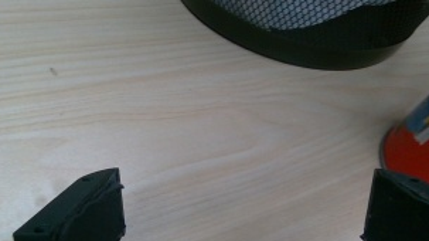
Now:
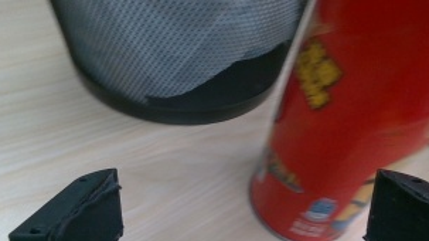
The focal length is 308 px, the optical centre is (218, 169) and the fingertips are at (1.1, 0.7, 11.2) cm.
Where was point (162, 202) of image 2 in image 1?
[279, 149]
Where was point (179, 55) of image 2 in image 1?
out of view
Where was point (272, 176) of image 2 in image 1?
out of view
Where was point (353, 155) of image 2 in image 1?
out of view
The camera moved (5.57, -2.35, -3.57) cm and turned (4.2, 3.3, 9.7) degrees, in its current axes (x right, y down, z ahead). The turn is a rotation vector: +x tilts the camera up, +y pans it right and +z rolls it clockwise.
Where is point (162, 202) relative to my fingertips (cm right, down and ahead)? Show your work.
In image 1: (279, 149)
Lens distortion: small
Corrected for the turn = (279, 149) rotated by (-4.2, -3.3, -9.7) degrees = (258, 163)
Shift in x = 258 − 162 = 96 px
Pixels from centre = 258 − 218 = 40 px
Depth = (focal length × move right − pixels from centre × move ahead) / shift = (308 × 5.57 − 40 × (-3.57)) / 96 = (1715.56 − (-142.8)) / 96 = 1858.36 / 96 = 19.4 cm
Right of the camera = (x − centre x) × depth / focal length = (162 − 218) × 19.4 / 308 = -3.5 cm
Down from the camera = (y − centre y) × depth / focal length = (202 − 169) × 19.4 / 308 = 2.1 cm
From the fingertips = (right, down, depth) − fingertips = (-3.5, 2.1, 19.4) − (1.1, 0.7, 11.2) = (-4.6, 1.4, 8.2) cm
Is that point where the fingertips would close? no
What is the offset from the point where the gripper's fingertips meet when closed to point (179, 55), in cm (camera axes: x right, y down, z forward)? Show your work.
In image 1: out of view, so can't triangulate
Depth by eye ≈ 18.6 cm
Right of the camera = (x − centre x) × depth / focal length = (179 − 218) × 18.6 / 308 = -2.4 cm
Down from the camera = (y − centre y) × depth / focal length = (55 − 169) × 18.6 / 308 = -6.9 cm
From the fingertips = (right, down, depth) − fingertips = (-2.4, -6.9, 18.6) − (1.1, 0.7, 11.2) = (-3.5, -7.6, 7.4) cm
Is that point where the fingertips would close? no
